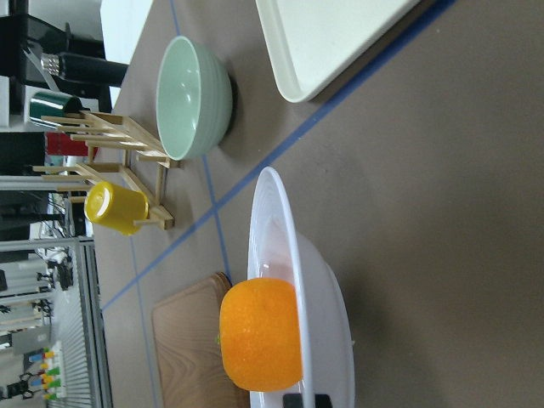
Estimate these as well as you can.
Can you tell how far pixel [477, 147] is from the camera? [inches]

9.0 in

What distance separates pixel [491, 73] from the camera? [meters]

0.222 m

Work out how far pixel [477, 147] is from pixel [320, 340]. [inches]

5.9 in

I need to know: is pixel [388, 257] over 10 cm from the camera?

Yes

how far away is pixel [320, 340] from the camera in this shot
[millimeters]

160 mm

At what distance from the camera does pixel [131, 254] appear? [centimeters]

89.5 cm

